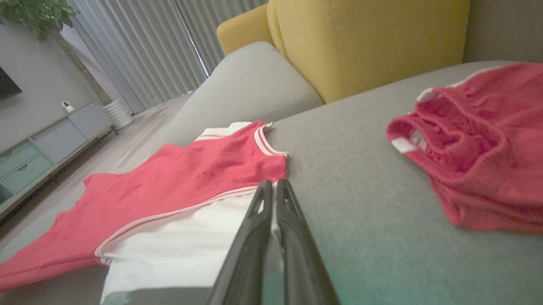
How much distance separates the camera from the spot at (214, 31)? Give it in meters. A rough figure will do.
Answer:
Along the camera's viewing axis, the spot at (214, 31) is 3.12 m out.
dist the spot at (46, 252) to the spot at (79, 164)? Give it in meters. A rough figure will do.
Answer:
Measured in 3D, the distance from the spot at (46, 252) to the spot at (79, 164) is 2.87 m.
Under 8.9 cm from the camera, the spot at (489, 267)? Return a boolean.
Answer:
false
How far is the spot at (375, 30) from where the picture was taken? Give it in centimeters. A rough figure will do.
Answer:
The spot at (375, 30) sits 41 cm from the camera.
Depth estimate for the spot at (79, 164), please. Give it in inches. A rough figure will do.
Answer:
Looking through the camera, the spot at (79, 164) is about 91 in away.
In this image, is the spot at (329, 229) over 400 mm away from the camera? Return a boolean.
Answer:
false
